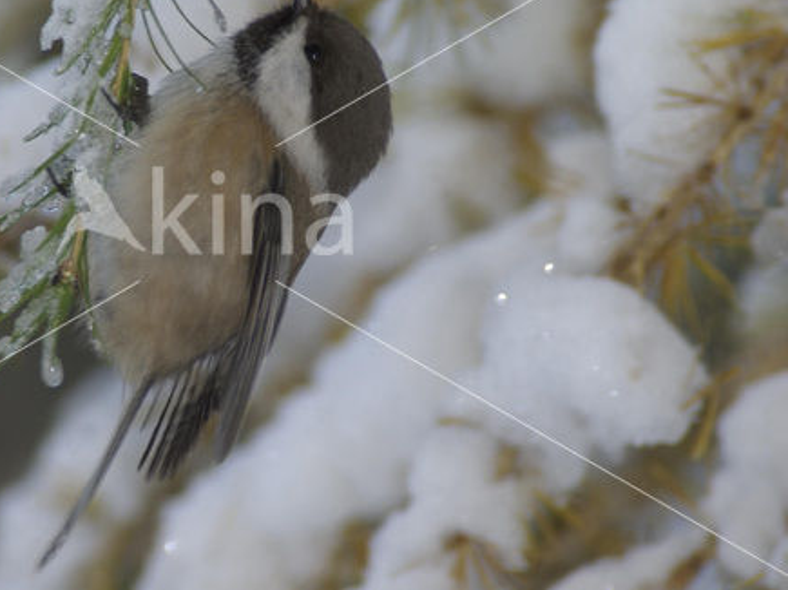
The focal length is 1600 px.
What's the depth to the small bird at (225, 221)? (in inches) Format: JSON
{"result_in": 12.5}
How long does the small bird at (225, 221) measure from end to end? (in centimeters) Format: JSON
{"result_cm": 12.3}
